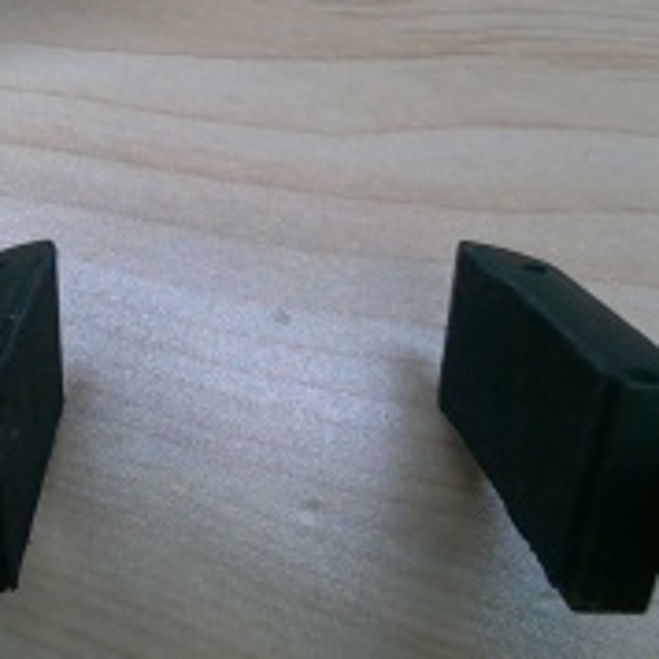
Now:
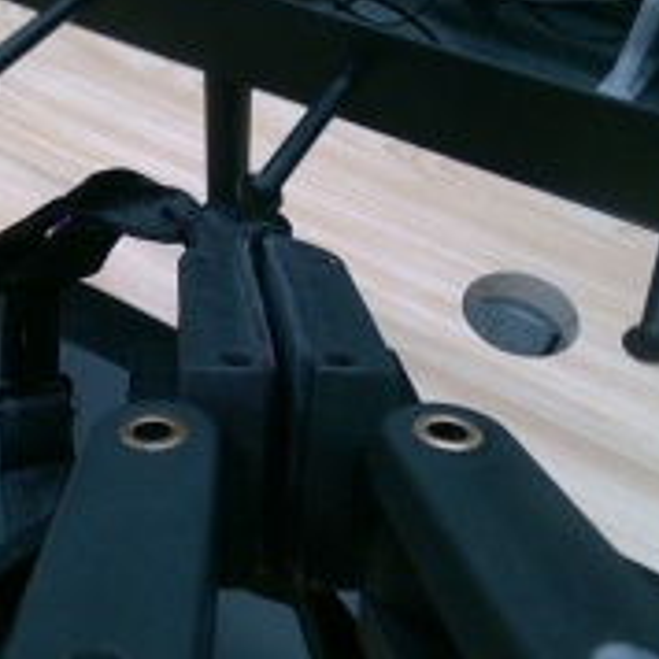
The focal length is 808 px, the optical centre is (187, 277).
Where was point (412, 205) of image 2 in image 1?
out of view
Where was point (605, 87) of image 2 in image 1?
out of view
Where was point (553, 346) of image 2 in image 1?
out of view
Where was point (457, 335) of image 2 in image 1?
out of view
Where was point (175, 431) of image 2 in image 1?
on the gripper
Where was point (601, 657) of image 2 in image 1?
on the gripper
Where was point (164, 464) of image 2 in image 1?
on the gripper
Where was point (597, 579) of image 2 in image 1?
on the gripper
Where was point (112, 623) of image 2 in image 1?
on the gripper
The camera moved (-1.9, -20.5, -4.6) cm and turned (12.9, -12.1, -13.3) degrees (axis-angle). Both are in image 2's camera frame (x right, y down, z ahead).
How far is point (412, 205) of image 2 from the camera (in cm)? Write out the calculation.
In image 1: out of view, so can't triangulate
Depth ≈ 40.5 cm
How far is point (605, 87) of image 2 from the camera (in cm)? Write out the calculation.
In image 1: out of view, so can't triangulate
Depth ≈ 150.8 cm
